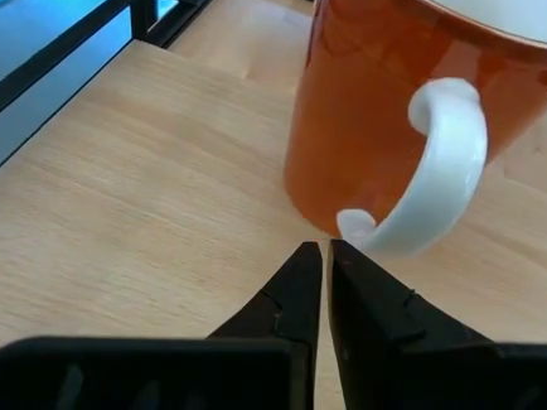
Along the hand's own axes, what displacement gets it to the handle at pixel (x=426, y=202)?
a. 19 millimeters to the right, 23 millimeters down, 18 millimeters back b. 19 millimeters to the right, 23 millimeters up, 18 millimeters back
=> b.
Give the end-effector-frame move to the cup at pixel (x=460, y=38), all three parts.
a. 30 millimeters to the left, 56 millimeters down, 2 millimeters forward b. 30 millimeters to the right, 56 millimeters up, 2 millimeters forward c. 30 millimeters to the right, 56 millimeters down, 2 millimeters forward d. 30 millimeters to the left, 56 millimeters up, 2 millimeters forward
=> b.
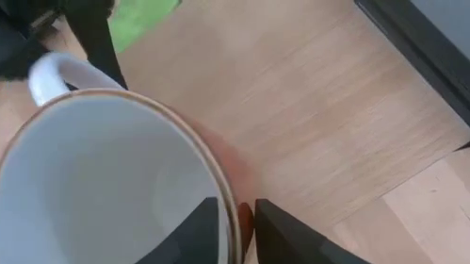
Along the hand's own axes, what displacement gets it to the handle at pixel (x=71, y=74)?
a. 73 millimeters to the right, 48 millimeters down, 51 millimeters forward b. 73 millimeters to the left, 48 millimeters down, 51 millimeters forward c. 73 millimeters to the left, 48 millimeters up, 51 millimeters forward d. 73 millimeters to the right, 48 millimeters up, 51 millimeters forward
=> c.
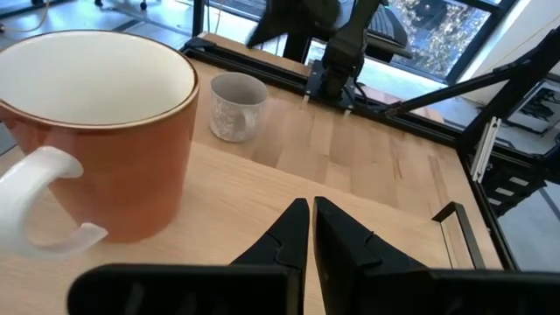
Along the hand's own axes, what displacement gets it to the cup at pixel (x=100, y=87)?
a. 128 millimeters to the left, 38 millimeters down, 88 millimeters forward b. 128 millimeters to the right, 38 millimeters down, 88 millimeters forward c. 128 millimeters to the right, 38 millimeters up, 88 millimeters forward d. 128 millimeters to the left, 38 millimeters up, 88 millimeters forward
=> d.
